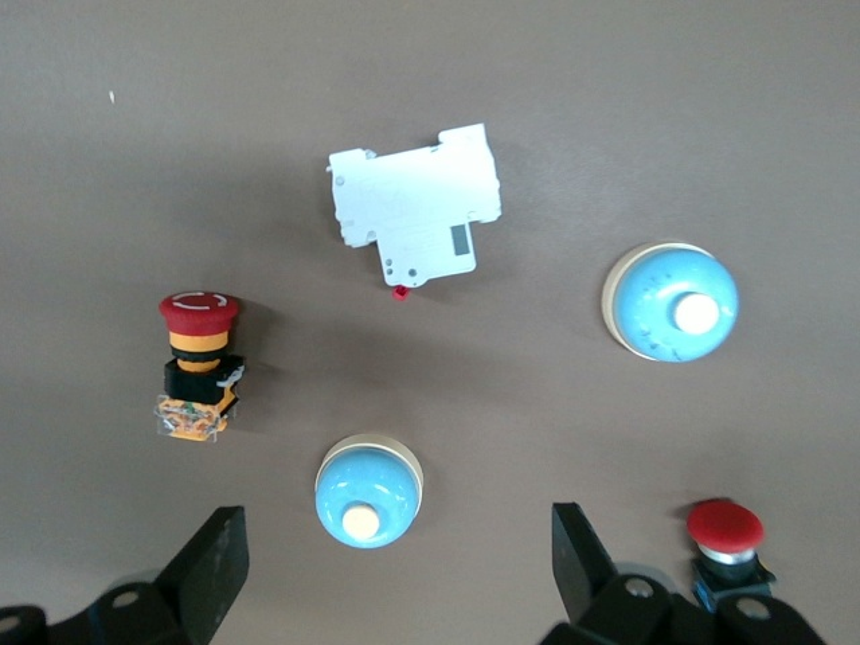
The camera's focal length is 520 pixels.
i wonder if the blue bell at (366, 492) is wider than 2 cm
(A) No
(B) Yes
(B)
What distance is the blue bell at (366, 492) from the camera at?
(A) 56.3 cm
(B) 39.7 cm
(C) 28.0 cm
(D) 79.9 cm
(C)
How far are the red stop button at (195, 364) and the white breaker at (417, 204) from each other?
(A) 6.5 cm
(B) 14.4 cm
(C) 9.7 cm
(B)
